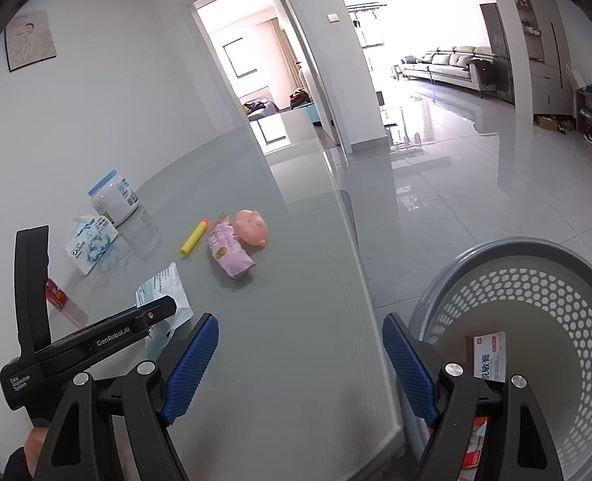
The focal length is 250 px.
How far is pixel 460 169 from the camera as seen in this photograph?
152.5 centimetres

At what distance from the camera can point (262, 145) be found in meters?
0.634

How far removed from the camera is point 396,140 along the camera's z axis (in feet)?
7.192

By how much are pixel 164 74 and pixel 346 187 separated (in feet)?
5.528

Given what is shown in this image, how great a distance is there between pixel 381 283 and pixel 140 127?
1554 mm

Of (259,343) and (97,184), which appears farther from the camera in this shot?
(97,184)

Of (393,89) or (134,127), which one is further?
(393,89)

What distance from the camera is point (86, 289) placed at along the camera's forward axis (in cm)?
42.9

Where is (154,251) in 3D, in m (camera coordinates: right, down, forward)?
(-0.253, 0.017, 0.397)

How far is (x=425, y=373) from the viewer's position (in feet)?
0.221

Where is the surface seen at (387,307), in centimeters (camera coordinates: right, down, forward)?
(38.7, 28.2, 98.2)

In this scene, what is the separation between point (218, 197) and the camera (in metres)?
0.458

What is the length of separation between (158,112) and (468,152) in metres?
2.388

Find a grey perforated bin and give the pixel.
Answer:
(543, 326)

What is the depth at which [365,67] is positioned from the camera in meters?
1.742

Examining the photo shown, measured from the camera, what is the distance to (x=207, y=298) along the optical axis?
253mm

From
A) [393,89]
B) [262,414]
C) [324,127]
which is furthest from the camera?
[393,89]

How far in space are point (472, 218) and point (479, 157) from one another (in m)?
0.863
